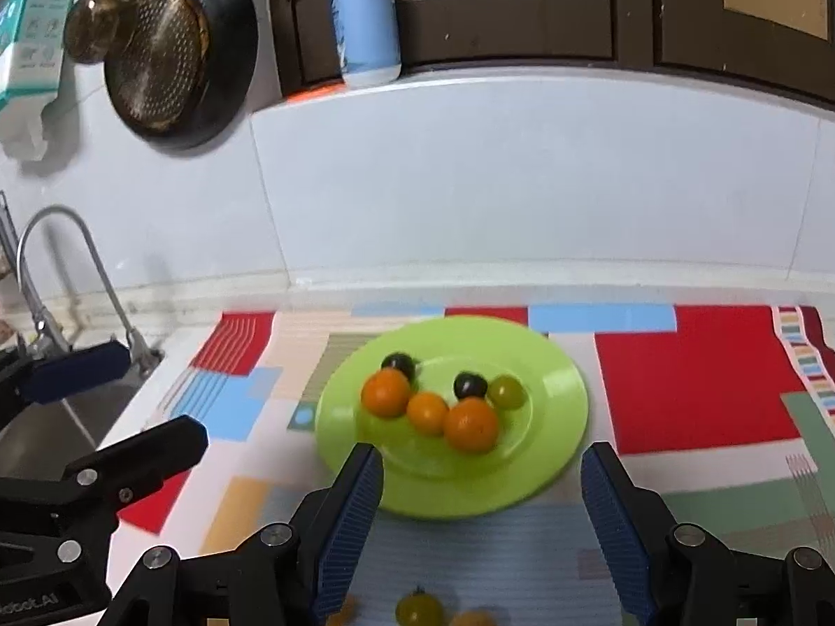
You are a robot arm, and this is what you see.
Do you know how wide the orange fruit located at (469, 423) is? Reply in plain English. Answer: Maybe 1.5 in.
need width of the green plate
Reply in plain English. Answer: Somewhere near 8.4 in.
